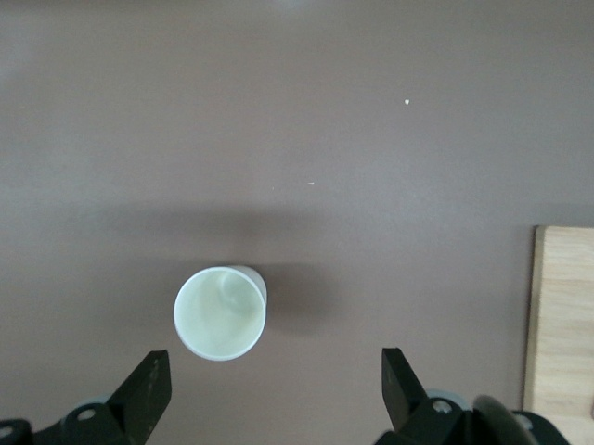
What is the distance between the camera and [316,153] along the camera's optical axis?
364mm

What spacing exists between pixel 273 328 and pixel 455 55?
13.06 inches

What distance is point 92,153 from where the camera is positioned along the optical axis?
0.38 meters

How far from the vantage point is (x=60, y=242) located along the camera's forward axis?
0.38m

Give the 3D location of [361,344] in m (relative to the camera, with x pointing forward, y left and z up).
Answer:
(0.367, -0.064, -0.123)

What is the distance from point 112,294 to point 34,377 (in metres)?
0.13

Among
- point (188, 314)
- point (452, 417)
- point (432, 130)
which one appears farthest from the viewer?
point (432, 130)

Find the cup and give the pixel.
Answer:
[221,313]

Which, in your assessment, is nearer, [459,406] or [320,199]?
[459,406]

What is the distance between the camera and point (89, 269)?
0.38 metres

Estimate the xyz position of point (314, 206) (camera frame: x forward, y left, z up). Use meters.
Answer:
(0.365, -0.015, 0.018)

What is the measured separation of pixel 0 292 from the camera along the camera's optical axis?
383 millimetres

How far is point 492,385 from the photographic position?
36.2 centimetres

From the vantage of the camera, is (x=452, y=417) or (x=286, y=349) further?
(x=286, y=349)

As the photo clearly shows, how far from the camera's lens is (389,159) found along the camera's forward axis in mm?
360

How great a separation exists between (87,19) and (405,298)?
0.44 metres

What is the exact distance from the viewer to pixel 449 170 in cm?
35.8

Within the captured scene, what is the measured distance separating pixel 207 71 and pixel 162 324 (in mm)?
267
